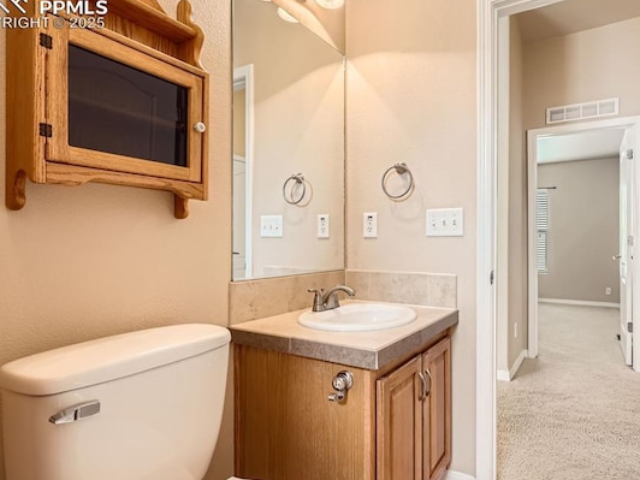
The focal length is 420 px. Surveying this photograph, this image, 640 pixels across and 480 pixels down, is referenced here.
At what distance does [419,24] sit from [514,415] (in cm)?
230

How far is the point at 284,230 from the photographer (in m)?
1.83

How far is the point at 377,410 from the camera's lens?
1.20 metres

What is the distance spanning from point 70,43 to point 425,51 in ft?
4.74

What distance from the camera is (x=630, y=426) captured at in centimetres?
236

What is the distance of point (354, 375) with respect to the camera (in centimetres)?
120

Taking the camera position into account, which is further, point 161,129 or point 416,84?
point 416,84

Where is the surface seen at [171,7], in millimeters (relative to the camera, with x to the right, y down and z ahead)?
(-442, -693, 1281)

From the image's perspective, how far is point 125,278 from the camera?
1.16m

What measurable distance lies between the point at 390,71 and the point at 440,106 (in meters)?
0.33

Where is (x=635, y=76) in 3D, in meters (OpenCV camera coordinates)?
(2.55, -1.32, 3.26)

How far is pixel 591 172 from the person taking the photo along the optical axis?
6.36m

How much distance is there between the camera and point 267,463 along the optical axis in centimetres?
138

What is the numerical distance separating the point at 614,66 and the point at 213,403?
3992mm

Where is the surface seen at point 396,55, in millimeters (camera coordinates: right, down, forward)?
(362, -866, 1961)

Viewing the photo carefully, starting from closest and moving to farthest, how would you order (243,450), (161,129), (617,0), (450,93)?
1. (161,129)
2. (243,450)
3. (450,93)
4. (617,0)

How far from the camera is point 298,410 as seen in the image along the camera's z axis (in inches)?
51.5

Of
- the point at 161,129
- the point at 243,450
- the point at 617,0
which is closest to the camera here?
the point at 161,129

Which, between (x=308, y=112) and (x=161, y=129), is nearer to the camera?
(x=161, y=129)

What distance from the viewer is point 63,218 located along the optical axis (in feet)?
3.37

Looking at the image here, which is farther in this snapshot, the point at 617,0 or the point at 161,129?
the point at 617,0

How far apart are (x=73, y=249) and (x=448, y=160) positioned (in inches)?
56.4

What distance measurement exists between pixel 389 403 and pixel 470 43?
1479 millimetres
